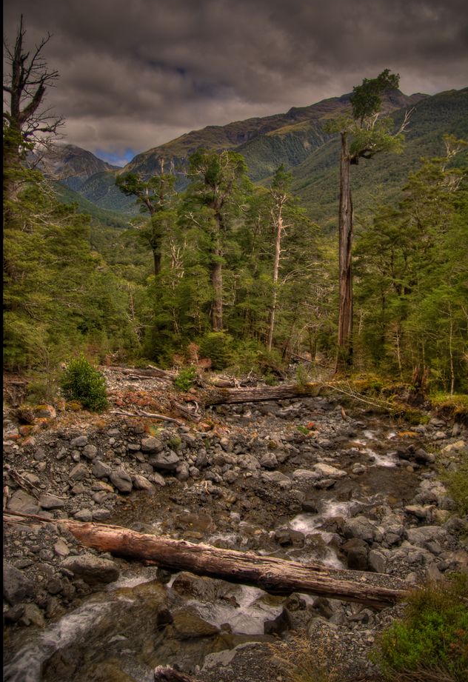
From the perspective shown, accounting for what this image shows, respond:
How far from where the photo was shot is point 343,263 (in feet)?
47.3

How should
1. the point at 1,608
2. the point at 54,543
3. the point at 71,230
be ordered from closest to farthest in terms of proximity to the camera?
1. the point at 1,608
2. the point at 54,543
3. the point at 71,230

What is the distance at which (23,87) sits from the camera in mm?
8831

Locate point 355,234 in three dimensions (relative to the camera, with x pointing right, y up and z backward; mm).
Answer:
(6086, 5333, -16505)

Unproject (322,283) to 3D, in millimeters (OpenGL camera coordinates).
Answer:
(6799, 4393, -25479)

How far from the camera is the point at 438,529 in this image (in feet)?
19.0

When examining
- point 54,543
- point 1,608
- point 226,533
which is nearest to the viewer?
point 1,608

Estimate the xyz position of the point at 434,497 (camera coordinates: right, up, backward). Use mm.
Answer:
(4136, -3233, -6889)

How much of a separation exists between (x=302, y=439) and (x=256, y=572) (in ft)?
22.1

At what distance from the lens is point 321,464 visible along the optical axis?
8.93 metres

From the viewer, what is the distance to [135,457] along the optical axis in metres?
7.81

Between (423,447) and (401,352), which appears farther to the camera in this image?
(401,352)

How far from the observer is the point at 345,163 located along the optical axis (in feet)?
45.1

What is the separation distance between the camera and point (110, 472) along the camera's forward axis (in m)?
7.09

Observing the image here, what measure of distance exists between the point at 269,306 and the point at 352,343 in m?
5.49

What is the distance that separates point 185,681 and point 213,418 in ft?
29.4

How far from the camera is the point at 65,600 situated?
4276 mm

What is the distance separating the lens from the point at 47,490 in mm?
6197

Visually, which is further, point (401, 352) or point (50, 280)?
point (401, 352)

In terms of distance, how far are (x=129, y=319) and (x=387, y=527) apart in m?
19.2

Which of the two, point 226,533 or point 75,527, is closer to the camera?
point 75,527

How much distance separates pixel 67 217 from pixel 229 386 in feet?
31.7

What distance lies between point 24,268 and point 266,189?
1538cm
